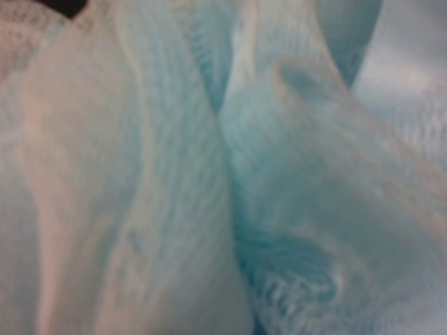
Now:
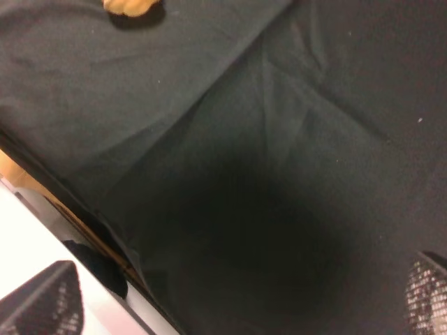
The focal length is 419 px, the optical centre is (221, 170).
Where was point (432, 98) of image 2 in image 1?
out of view
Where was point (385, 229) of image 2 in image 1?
out of view
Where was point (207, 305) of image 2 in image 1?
out of view
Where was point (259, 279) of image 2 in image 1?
out of view
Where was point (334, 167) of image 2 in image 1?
out of view
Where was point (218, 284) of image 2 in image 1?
out of view
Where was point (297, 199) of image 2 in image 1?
out of view
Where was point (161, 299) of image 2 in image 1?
out of view
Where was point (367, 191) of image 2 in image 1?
out of view
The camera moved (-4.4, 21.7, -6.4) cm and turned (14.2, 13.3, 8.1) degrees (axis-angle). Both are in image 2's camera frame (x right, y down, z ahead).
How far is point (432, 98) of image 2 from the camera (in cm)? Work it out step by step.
In image 1: out of view, so can't triangulate
Depth by eye ≈ 37.4 cm
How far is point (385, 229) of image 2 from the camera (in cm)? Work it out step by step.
In image 1: out of view, so can't triangulate
Depth by eye ≈ 33.8 cm
